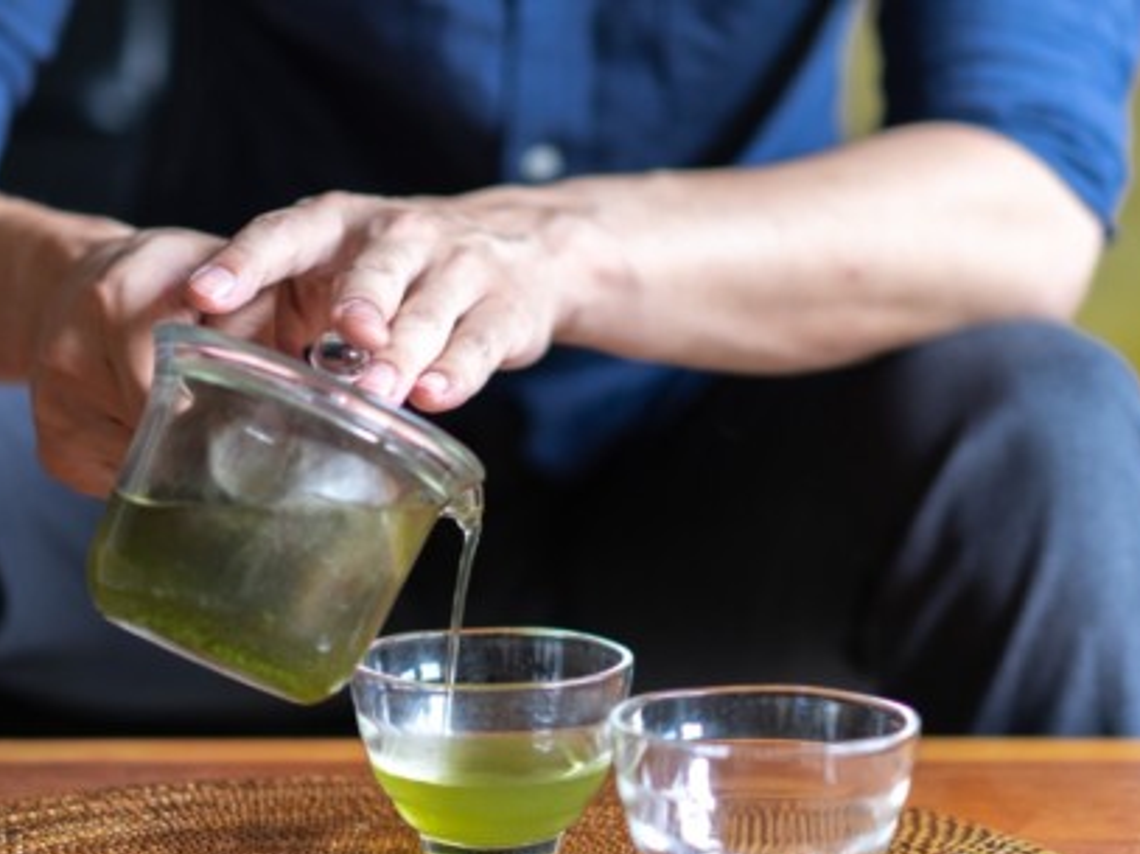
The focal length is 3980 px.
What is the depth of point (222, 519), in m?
1.16
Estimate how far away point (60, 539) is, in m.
1.70
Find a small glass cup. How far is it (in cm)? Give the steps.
Position in the image: (763, 805)
Edge pixels: (623, 805), (908, 793)
Size in pixels = √((908 - 623)² + (805 - 793)²) = 285 px
Actual size ≈ 8.2 cm
Distance from the camera = focal length · actual size / size in pixels = 3980 · 8.2 / 285 = 114.5 cm
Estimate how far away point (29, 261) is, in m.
1.52
